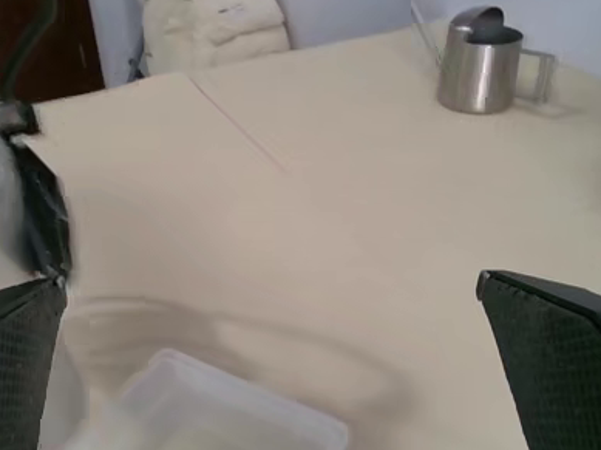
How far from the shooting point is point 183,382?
1.090 feet

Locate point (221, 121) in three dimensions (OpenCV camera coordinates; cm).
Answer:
(-8.2, -10.7, 63.1)

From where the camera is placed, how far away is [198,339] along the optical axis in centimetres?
36.1

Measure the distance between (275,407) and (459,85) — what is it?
0.434 meters

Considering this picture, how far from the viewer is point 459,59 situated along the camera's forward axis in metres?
0.627

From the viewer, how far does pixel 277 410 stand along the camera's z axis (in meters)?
0.313

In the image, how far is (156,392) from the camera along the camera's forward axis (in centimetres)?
32.2

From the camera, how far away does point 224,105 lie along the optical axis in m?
0.667

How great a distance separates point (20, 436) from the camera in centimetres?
7.7

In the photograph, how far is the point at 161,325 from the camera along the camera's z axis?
37.0cm

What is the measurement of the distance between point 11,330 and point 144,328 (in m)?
0.301

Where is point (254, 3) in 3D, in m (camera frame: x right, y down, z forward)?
(-0.088, -0.412, 1.142)

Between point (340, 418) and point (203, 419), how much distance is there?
0.073 metres

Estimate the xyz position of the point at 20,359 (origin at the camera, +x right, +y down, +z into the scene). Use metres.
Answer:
(-0.038, 0.018, 0.079)

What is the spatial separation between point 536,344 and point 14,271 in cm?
12.4

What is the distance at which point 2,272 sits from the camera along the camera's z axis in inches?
5.79
